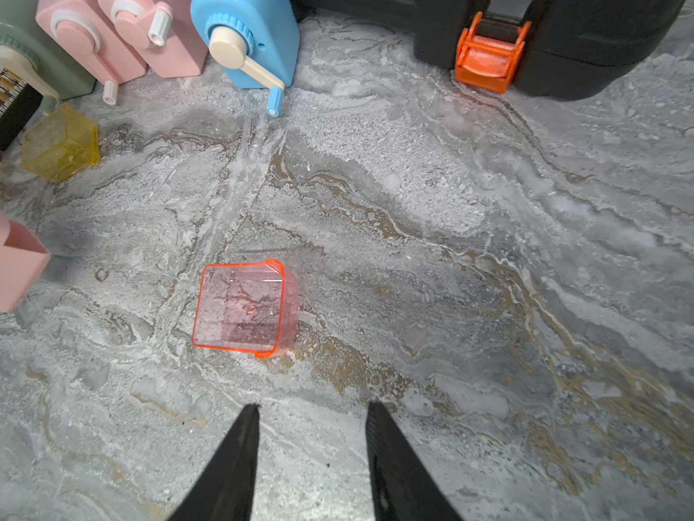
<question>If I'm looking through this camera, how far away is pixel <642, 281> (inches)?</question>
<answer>~7.1 inches</answer>
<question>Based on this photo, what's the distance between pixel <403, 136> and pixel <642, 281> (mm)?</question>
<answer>~162 millimetres</answer>
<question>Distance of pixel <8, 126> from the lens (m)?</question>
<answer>~0.289 metres</answer>
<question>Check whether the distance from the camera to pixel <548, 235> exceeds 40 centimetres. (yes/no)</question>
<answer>no</answer>
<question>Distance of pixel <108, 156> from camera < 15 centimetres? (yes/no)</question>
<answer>no</answer>
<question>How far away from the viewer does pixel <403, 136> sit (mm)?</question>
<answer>~226 millimetres</answer>
